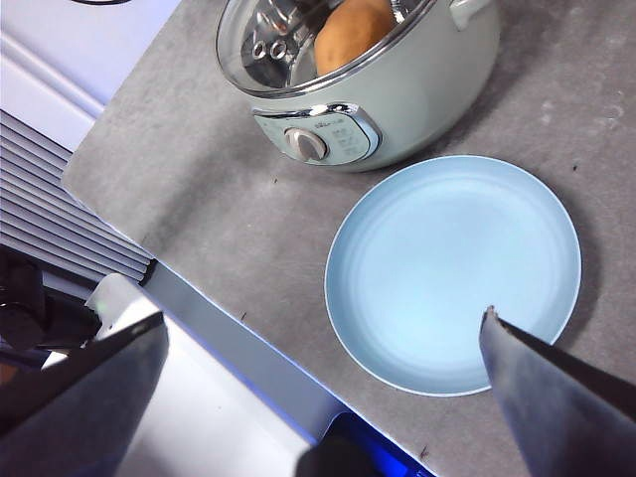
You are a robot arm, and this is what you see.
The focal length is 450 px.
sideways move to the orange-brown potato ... Right by 31 millimetres.
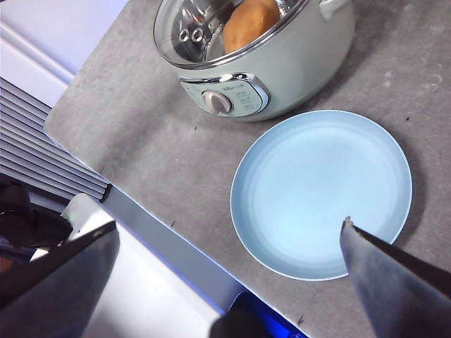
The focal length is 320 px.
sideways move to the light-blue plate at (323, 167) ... Right by 110 millimetres.
